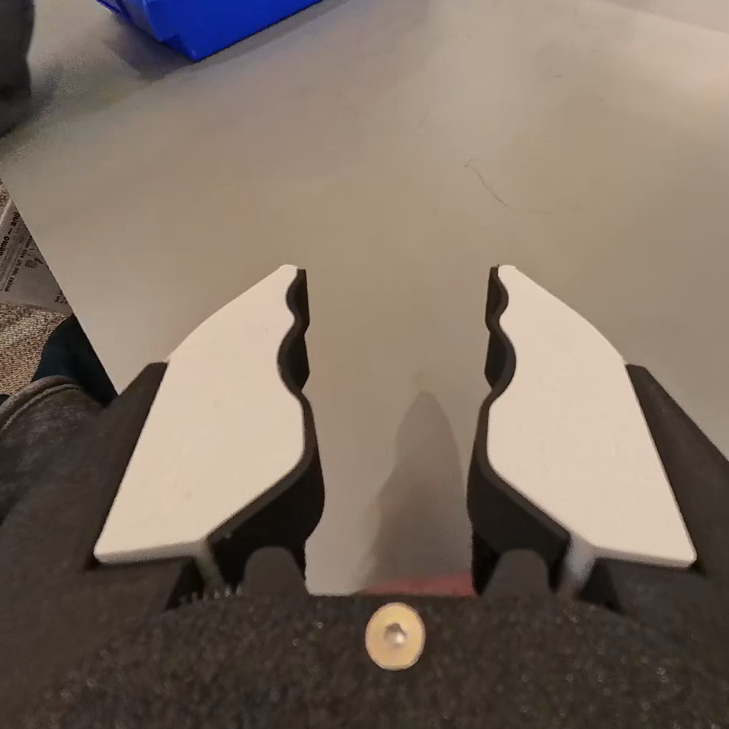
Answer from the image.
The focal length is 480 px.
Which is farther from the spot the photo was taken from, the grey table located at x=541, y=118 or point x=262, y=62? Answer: point x=262, y=62
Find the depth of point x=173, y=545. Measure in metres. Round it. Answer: 0.07
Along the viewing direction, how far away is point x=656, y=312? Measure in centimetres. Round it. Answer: 19
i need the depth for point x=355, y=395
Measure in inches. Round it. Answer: 8
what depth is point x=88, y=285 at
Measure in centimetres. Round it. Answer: 26
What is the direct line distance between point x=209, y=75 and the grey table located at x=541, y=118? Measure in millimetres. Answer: 260
